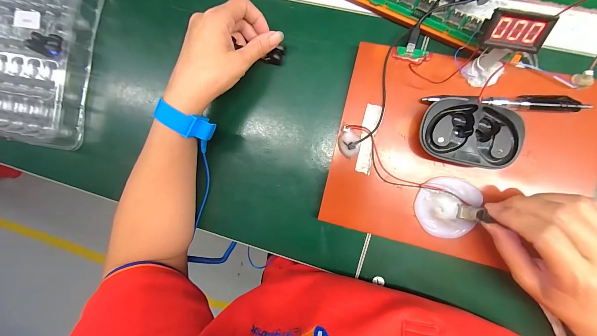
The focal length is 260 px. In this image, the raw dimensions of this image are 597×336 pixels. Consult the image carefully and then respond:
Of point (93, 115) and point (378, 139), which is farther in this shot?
point (93, 115)

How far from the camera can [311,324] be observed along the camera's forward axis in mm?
215

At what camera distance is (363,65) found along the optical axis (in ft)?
0.93

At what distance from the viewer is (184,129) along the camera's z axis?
0.26 meters

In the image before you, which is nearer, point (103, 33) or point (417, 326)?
point (417, 326)

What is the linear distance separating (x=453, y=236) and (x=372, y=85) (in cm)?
17.9

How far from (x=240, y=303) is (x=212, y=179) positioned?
0.15 meters

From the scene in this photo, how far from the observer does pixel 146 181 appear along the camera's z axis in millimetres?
267

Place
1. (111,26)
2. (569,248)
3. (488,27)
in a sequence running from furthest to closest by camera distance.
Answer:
(111,26)
(488,27)
(569,248)

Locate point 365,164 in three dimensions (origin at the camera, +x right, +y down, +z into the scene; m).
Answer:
(0.073, -0.003, 0.284)

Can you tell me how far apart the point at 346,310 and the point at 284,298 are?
0.06 metres

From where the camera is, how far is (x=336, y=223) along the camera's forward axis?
0.962 feet

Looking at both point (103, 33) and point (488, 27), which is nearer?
point (488, 27)

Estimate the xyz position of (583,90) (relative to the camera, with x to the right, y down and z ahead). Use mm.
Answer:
(271, -73, 247)

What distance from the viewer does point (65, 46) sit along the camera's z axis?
0.33 metres

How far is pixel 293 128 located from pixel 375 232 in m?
0.15

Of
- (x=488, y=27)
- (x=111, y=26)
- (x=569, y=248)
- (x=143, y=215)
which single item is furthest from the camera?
(x=111, y=26)

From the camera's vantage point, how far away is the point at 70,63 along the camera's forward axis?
0.33 metres

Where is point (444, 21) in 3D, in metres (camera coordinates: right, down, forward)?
(0.151, -0.151, 0.268)

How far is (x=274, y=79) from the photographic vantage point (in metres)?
0.31

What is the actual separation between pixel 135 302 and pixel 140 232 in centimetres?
6.9

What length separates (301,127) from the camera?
1.018 feet

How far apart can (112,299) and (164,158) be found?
0.446 feet
